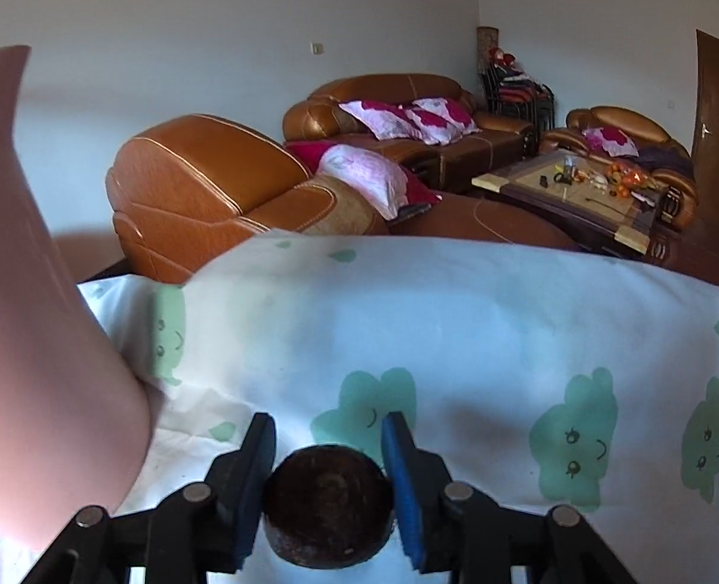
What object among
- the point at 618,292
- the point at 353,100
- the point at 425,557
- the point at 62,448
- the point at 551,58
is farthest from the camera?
the point at 551,58

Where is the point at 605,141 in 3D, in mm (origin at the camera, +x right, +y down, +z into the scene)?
(2225, -1408, 2530)

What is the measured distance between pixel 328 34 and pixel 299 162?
6.553ft

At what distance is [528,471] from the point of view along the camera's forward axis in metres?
0.132

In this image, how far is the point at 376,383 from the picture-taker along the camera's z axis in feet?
0.488

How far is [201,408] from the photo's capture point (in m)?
0.163

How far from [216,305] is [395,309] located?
0.083 m

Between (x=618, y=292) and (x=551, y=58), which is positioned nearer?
(x=618, y=292)

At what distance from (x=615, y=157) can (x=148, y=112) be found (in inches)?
135.80

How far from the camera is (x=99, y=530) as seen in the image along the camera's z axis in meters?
0.051

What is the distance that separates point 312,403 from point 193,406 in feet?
0.221

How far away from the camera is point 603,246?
3.787ft

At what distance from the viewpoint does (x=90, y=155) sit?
145.7 cm

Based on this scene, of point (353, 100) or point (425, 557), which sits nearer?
point (425, 557)

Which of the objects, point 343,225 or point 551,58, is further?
point 551,58

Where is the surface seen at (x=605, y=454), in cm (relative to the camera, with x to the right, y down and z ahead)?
(11.8, 7.1, 13.0)

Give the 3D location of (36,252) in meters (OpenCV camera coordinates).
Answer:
(-0.127, -0.021, 0.103)

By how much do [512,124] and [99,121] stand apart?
3187 millimetres

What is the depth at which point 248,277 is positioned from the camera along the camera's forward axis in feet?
0.553

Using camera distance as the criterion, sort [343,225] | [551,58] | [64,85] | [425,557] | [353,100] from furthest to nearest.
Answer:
[551,58] → [353,100] → [64,85] → [343,225] → [425,557]

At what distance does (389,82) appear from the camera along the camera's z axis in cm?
250.7

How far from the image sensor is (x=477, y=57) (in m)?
3.523

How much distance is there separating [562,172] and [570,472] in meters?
1.868
